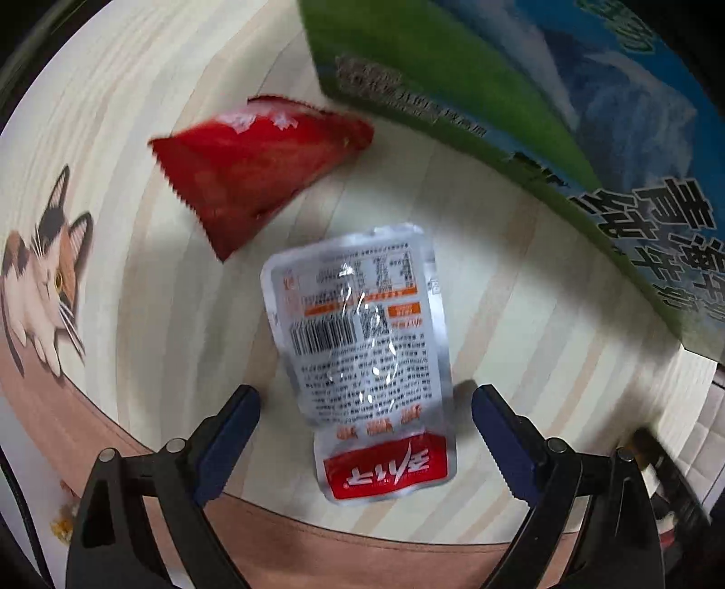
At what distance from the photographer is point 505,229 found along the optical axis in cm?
11.6

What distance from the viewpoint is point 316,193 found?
11.0cm

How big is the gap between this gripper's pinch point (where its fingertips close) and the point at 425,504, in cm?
10.3

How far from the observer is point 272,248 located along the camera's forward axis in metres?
0.113

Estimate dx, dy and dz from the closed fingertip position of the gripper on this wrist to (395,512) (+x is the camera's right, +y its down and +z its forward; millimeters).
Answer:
(20, 101, 12)

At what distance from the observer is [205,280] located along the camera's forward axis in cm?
11.4

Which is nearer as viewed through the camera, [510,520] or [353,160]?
[353,160]

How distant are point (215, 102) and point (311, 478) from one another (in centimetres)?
20.6

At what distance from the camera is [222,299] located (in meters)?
0.116

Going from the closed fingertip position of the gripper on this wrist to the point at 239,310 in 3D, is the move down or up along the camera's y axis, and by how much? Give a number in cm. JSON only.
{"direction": "up", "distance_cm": 3.1}

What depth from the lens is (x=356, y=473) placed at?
0.410ft

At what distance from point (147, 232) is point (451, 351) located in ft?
0.536

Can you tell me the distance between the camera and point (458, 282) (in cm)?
11.9

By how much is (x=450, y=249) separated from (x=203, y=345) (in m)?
0.124

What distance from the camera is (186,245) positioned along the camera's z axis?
0.364ft

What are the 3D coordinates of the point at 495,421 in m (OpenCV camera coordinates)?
(0.048, 0.044, 0.090)

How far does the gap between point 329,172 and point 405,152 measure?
34 millimetres

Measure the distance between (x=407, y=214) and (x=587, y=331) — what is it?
0.421 ft

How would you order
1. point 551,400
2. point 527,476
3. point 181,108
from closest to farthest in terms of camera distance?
1. point 527,476
2. point 181,108
3. point 551,400

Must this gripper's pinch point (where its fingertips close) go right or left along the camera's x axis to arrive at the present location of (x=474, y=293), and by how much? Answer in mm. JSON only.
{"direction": "right", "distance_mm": 50}

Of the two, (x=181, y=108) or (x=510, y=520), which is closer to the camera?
(x=181, y=108)

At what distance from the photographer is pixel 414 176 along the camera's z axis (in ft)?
0.362

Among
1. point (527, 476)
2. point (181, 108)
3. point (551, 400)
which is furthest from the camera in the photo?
point (551, 400)

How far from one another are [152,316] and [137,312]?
0.040ft

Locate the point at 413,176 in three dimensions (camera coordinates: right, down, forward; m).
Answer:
(0.021, -0.054, 0.110)

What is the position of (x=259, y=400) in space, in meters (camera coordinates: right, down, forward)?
(-0.050, 0.046, 0.119)

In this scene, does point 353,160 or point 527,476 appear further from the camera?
point 353,160
